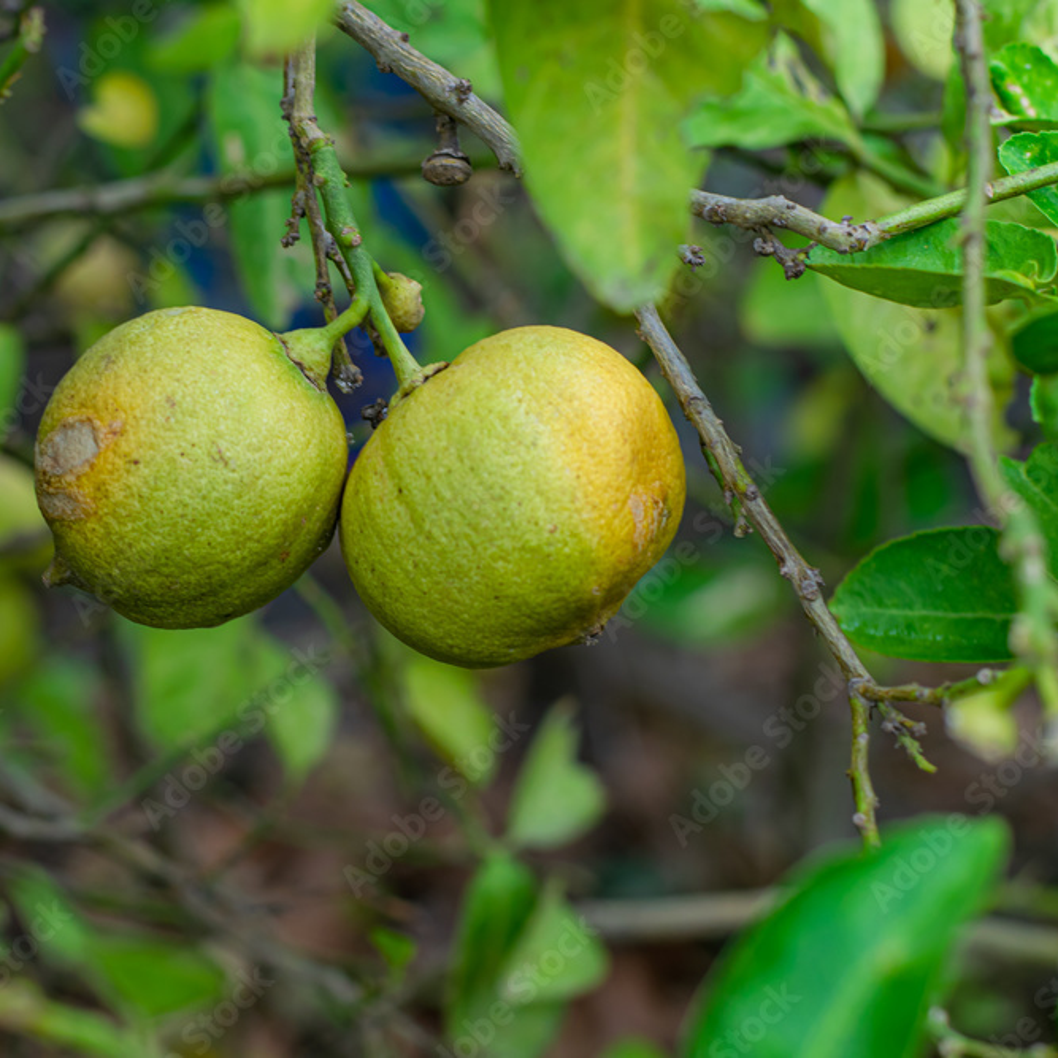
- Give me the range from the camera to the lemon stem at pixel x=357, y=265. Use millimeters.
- About 315 millimeters from the camera.
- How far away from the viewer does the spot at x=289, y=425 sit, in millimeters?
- That's 305 millimeters.
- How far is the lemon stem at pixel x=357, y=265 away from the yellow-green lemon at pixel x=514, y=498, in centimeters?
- Estimated: 5.5 centimeters.
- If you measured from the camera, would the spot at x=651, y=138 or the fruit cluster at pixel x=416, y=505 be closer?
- Closer: the spot at x=651, y=138
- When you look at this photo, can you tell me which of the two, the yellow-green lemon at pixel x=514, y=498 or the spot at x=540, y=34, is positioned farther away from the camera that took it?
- the yellow-green lemon at pixel x=514, y=498
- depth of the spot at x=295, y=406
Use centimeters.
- Roughly 30.8 centimeters from the viewpoint.
